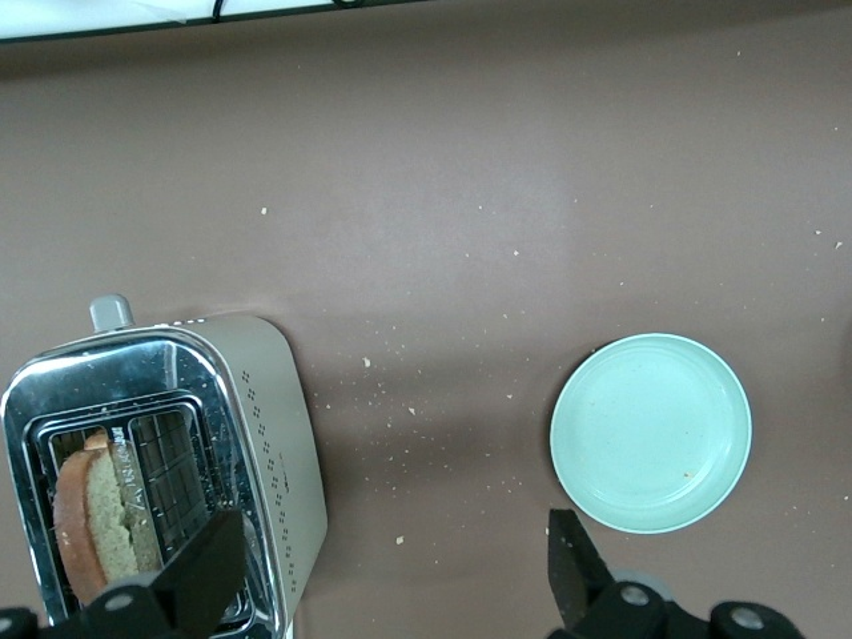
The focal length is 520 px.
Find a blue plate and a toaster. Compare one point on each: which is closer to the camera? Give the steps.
Blue plate: at (652, 418), depth ≈ 51.6 cm
Toaster: at (196, 400), depth ≈ 32.9 cm
Depths: 32.9 < 51.6
Answer: toaster
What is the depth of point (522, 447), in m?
0.522
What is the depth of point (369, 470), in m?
0.520
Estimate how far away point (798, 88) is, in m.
0.502
